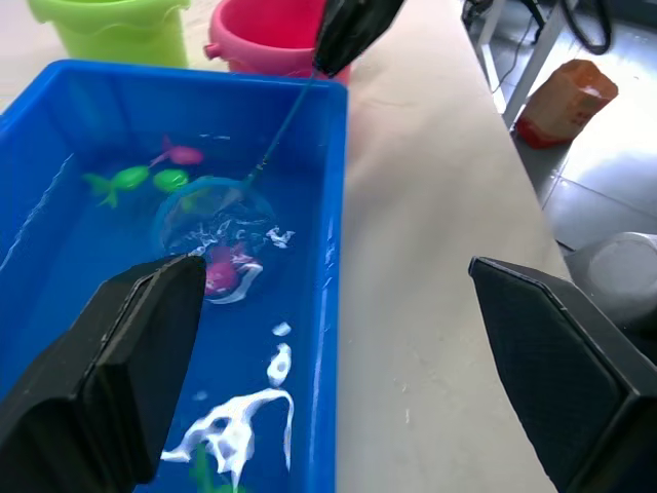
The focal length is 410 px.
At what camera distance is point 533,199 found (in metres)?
0.297

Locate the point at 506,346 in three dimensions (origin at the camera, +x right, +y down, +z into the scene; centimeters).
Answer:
(3.8, 2.1, 8.5)

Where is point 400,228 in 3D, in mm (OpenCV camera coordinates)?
(49, -13, 267)

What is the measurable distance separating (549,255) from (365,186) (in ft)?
0.432

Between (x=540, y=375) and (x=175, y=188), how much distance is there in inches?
9.21

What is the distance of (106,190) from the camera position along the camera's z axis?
0.257 meters

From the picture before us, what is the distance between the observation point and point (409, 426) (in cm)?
18.3

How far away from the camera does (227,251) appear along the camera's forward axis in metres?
0.221

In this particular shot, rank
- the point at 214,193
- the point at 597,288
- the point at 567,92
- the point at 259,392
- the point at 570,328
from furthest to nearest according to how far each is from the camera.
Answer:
the point at 567,92 → the point at 597,288 → the point at 214,193 → the point at 259,392 → the point at 570,328

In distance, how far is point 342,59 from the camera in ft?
0.679

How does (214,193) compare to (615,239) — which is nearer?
(214,193)

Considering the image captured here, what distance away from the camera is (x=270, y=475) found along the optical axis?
0.159m

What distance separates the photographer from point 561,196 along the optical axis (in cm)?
126.7

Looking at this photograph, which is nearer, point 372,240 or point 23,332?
point 23,332

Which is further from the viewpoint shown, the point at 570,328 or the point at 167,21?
the point at 167,21

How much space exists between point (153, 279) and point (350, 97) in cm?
33.3

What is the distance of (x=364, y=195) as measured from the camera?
0.284m

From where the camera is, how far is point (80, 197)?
0.249 metres

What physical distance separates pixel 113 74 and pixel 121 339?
0.788 feet

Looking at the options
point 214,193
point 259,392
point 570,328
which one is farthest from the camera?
point 214,193

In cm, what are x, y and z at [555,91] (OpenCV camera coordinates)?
(73.3, -50.0, 126.7)

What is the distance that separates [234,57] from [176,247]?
0.125 m

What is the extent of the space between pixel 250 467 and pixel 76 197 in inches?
7.60
